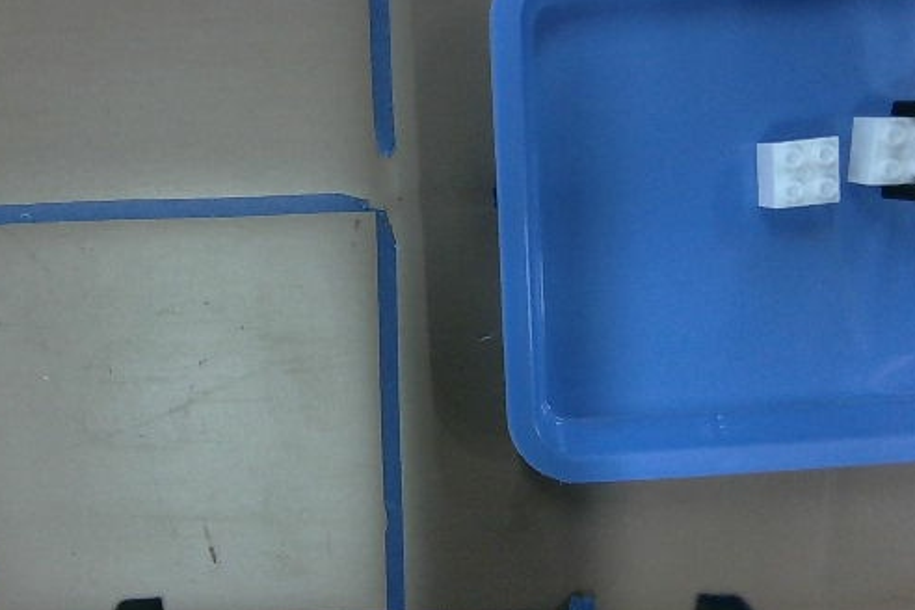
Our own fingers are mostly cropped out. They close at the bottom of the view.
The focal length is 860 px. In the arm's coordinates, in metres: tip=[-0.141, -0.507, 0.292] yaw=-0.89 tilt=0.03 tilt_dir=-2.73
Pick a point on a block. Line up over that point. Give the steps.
Block: pixel (795, 170)
Spot straight below the gripper: (399, 323)
Gap right in the picture ≈ 0.194 m
Gap up in the picture ≈ 0.076 m
Picture right, in the arm's axes = (cos(yaw), sin(yaw)) = (cos(-0.89), sin(-0.89)) = (0.629, -0.777)
Picture up, in the arm's axes = (-sin(yaw), cos(yaw)) = (0.777, 0.629)
Move = gap right × picture right + gap up × picture up = 0.194 × (0.629, -0.777) + 0.076 × (0.777, 0.629) = (0.181, -0.103) m
New position = tip + move = (-0.141, -0.507) + (0.181, -0.103) = (0.040, -0.610) m
Length of the move = √(0.181² + (-0.103)²) = 0.208 m
Lined up already (within 0.02 m)? 0.208 ≥ 0.02, so no
